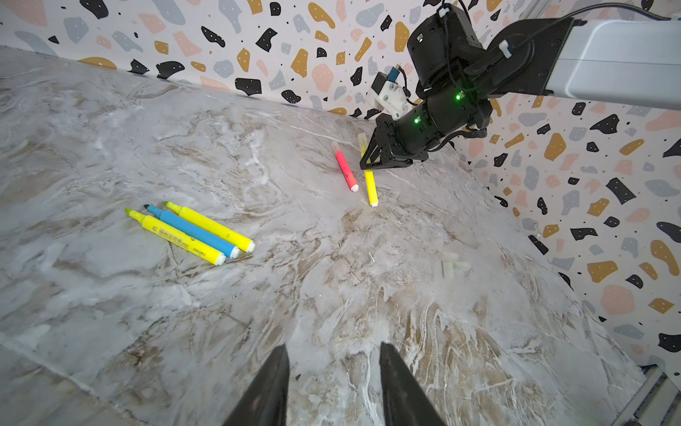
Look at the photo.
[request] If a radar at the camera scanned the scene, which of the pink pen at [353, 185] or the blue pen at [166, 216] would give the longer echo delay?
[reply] the pink pen
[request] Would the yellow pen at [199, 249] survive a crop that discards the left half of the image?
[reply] no
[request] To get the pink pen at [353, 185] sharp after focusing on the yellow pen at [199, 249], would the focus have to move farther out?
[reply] yes
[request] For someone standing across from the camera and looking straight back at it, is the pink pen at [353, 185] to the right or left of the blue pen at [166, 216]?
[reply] left
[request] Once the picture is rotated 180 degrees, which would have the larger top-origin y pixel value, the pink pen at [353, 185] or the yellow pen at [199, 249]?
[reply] the pink pen
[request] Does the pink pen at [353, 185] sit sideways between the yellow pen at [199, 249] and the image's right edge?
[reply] yes
